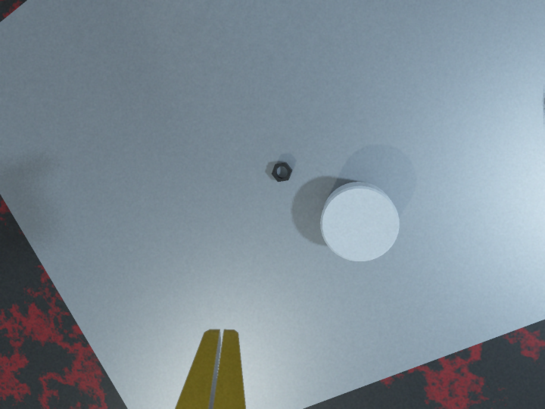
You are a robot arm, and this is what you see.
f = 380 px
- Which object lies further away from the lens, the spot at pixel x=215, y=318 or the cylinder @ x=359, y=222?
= spot at pixel x=215, y=318
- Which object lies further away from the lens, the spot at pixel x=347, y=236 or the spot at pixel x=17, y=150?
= spot at pixel x=17, y=150
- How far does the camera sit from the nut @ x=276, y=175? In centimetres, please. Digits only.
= 27.9
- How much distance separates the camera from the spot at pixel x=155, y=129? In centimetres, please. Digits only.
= 29.4
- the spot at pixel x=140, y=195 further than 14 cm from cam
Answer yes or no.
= Yes.
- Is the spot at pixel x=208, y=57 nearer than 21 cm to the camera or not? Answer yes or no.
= No.
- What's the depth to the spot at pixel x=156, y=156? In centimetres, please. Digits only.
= 29.8
